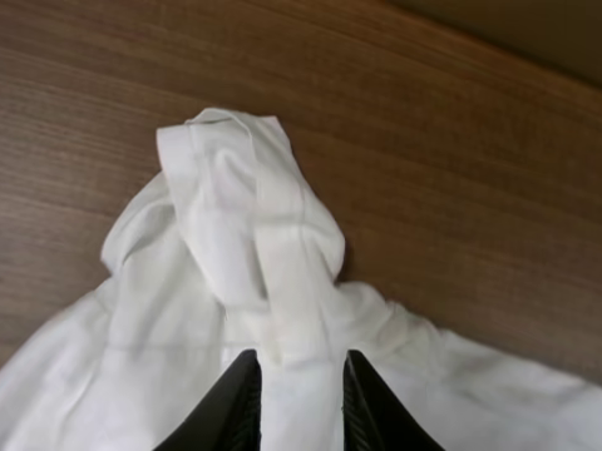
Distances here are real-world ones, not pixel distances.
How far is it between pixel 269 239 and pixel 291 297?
2.9 centimetres

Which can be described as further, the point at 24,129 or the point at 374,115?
the point at 374,115

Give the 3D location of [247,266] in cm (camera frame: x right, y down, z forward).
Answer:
(-2.4, 1.9, 18.8)

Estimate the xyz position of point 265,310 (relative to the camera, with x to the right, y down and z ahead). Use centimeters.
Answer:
(-1.6, 3.9, 18.8)

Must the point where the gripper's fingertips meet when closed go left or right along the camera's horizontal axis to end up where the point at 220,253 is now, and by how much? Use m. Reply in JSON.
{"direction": "left", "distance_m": 0.037}

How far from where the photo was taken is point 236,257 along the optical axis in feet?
0.616

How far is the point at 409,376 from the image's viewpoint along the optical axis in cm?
21.1

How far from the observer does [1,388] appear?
17.0 cm

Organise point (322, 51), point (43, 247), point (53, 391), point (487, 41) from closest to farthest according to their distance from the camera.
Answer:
1. point (53, 391)
2. point (43, 247)
3. point (322, 51)
4. point (487, 41)

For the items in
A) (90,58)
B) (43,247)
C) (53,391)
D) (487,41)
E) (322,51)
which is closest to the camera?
(53,391)

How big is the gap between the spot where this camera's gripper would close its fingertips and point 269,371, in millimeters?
98

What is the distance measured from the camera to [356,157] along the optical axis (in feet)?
0.767

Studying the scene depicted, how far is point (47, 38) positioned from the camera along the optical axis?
0.702 ft

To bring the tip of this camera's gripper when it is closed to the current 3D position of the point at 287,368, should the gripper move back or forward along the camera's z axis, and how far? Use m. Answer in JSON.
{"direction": "forward", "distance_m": 0.092}

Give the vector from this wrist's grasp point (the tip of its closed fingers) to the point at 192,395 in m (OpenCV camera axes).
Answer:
(-0.047, 0.040, 0.082)

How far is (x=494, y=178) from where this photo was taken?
0.249 metres

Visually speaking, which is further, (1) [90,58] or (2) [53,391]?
(1) [90,58]

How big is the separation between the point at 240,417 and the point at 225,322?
12.4cm

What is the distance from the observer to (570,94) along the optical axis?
0.270m

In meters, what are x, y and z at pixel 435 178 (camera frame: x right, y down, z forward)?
(0.080, -0.028, 0.241)

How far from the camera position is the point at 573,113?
0.269 metres

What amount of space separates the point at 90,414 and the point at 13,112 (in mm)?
151

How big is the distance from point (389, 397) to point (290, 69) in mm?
207

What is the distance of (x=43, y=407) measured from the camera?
17.4 centimetres

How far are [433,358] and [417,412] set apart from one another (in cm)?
2.9

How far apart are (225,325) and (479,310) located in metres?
0.144

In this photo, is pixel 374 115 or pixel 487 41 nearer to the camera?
pixel 374 115
